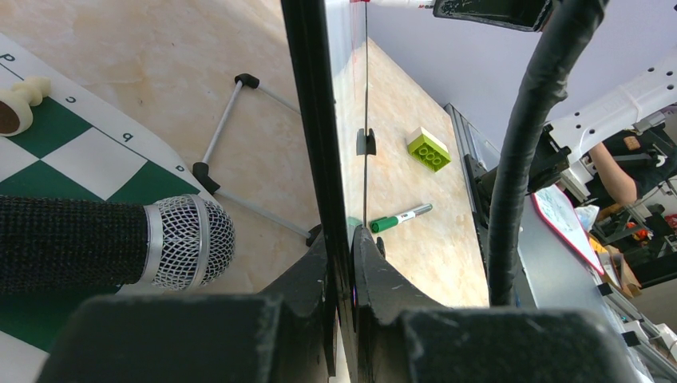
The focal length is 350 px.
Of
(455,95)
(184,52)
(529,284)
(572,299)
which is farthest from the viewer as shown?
(455,95)

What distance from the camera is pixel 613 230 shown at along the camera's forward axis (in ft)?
16.399

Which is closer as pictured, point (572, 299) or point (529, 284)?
point (529, 284)

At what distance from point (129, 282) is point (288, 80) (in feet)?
0.970

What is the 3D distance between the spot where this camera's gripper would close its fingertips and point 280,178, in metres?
0.167

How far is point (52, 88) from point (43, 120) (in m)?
0.025

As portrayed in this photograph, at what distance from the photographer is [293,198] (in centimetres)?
30.2

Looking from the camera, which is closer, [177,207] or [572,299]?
[177,207]

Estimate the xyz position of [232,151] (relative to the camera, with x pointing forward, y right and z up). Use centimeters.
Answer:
(28.2, -9.1, 3.3)

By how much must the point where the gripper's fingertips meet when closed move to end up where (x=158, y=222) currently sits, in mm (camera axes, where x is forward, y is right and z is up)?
(13, -88, 5)

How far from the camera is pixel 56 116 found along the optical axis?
198 millimetres

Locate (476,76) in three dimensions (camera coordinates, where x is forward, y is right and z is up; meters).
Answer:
(0.827, 0.318, 0.278)

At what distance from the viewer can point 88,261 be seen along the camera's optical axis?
0.148 metres

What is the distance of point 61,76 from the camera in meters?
0.213

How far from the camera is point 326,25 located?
0.059 m

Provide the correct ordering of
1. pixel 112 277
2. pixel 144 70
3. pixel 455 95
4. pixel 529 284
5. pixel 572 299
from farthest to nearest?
1. pixel 455 95
2. pixel 572 299
3. pixel 529 284
4. pixel 144 70
5. pixel 112 277

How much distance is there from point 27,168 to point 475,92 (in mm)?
869

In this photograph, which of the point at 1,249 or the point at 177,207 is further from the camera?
the point at 177,207

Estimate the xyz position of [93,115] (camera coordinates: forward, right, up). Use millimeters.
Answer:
(214, -157, 48)

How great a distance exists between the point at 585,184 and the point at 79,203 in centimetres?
180.9

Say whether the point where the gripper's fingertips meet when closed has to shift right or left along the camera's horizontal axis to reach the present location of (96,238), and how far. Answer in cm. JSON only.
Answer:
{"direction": "left", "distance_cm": 10.6}

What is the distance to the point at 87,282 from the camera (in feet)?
0.511

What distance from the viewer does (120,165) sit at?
0.209m

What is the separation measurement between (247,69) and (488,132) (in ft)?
2.441

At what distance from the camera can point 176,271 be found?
0.549ft

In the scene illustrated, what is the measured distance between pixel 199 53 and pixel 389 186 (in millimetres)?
256

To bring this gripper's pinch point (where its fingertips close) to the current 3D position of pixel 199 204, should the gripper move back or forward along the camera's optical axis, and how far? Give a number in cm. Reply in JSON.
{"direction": "forward", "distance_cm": 2.6}
